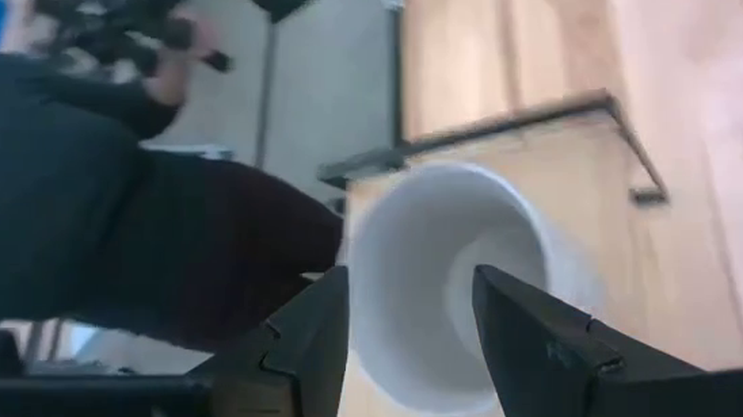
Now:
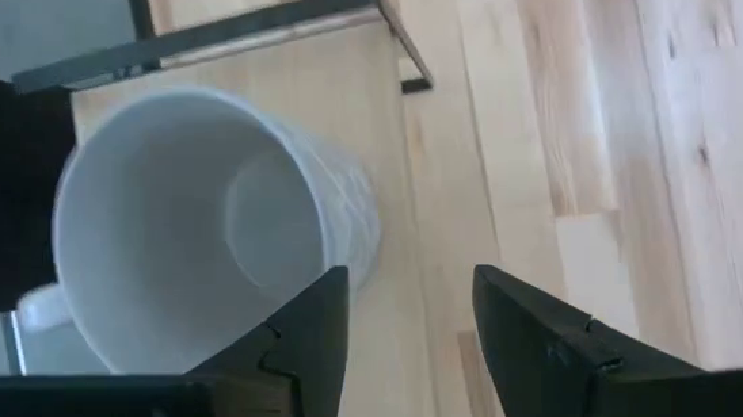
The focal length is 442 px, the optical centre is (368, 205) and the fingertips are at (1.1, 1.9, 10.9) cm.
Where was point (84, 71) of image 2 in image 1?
[366, 162]
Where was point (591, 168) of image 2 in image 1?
out of view
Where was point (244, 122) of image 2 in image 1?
[496, 197]
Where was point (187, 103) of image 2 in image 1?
[452, 177]
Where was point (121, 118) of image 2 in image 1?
[398, 186]
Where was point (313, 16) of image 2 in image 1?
[545, 120]
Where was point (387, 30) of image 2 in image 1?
[617, 135]
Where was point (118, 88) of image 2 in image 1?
[384, 178]
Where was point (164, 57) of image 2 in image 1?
[408, 157]
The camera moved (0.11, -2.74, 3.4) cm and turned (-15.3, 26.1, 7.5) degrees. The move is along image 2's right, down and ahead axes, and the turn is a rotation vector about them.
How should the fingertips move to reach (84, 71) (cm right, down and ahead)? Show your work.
Same point in image 1: (366, 162)
Lens distortion: small
Corrected for the turn = (366, 162) rotated by (15.3, -26.1, -7.5) degrees = (124, 37)
Disparity in x = 124 - 84 = 40 px
Pixels from centre = 124 - 368 = -244 px
Depth = (focal length · move right - pixels from centre · move ahead) / disparity = (442 · 0.11 - (-244) · 3.4) / 40 = (48.62 - (-829.6)) / 40 = 878.22 / 40 = 22.0 cm
Right of the camera ≈ -14.3 cm
Down from the camera ≈ -6.8 cm
From the fingertips = (right, down, depth) - fingertips = (-14.3, -6.8, 22.0) - (1.1, 1.9, 10.9) = (-15.4, -8.7, 11.1) cm
Would the fingertips close on that exact spot? no
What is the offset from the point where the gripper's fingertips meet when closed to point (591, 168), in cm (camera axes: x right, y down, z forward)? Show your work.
Same point in image 1: out of view, so can't triangulate
Depth ≈ 32.4 cm
Right of the camera ≈ 16.5 cm
Down from the camera ≈ -2.7 cm
From the fingertips = (right, down, depth) - fingertips = (16.5, -2.7, 32.4) - (1.1, 1.9, 10.9) = (15.4, -4.6, 21.5) cm
Would the fingertips close on that exact spot? no
